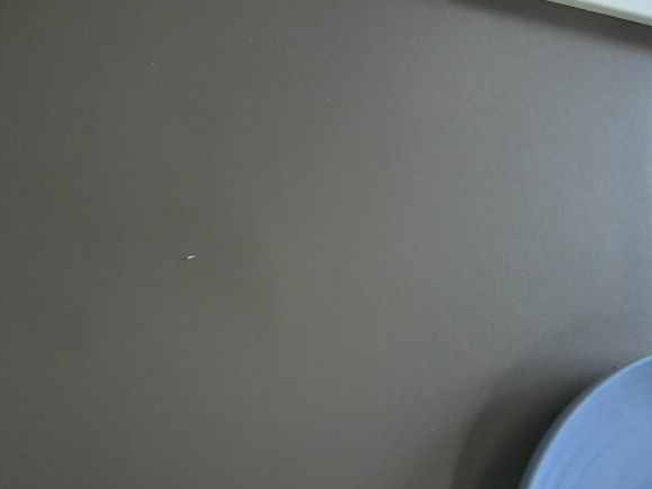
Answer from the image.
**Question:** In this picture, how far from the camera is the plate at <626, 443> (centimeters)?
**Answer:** 28.0 cm

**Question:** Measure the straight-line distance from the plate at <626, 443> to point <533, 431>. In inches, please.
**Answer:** 2.1 in

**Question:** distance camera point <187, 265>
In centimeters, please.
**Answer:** 24.3 cm

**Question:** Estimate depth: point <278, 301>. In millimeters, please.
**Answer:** 251 mm

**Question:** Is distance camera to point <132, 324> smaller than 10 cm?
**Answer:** no

